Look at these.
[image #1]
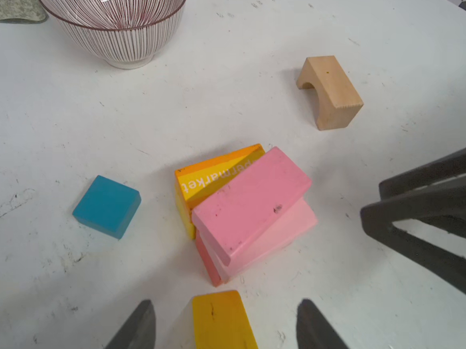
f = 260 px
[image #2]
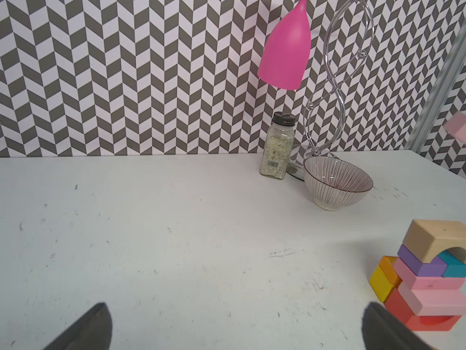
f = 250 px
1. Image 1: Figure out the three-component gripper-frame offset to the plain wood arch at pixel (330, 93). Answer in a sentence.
My fingers reach the plain wood arch at pixel (330, 93) once I move 9.5 cm right, 3.4 cm up and 16.5 cm forward.
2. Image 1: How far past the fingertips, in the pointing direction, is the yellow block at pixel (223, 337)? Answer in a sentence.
Moving straight along its axis, the tool tip reaches the level of the yellow block at pixel (223, 337) after 2.0 cm.
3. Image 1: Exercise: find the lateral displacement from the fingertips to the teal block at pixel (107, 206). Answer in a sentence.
The side offset from the fingertips to the teal block at pixel (107, 206) works out to 7.2 cm left.
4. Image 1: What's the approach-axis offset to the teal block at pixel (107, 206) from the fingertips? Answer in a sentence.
Along the tool axis, the teal block at pixel (107, 206) sits beyond the tool tip by 8.0 cm.
